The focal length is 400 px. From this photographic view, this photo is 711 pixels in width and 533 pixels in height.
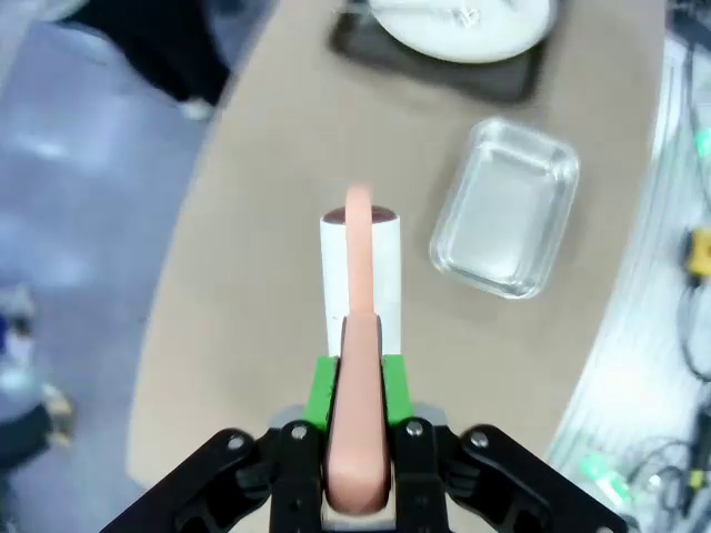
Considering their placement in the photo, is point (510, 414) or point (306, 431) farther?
point (510, 414)

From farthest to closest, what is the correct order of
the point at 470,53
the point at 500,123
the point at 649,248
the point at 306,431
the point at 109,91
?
1. the point at 109,91
2. the point at 649,248
3. the point at 470,53
4. the point at 500,123
5. the point at 306,431

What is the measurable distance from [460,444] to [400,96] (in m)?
0.482

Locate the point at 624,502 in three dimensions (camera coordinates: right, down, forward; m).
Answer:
(0.447, 0.381, 0.481)

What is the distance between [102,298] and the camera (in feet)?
5.143

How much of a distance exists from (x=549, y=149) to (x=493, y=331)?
0.230 metres

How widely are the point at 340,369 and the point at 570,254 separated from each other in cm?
42.1

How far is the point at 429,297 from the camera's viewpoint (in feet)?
1.597

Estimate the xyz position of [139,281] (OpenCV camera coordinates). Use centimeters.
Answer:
(-89.8, 3.7, 152.1)

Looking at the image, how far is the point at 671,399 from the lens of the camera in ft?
1.802

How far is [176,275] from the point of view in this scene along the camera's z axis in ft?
1.803

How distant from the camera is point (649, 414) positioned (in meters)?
0.558

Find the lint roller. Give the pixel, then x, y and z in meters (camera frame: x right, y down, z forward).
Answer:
(361, 261), at (0.003, -0.005, 0.174)

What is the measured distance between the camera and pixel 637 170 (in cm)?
43.4

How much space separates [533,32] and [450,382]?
1.557 feet

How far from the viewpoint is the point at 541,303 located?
461 millimetres

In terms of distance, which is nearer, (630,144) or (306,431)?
(306,431)

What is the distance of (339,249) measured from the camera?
7.56 inches
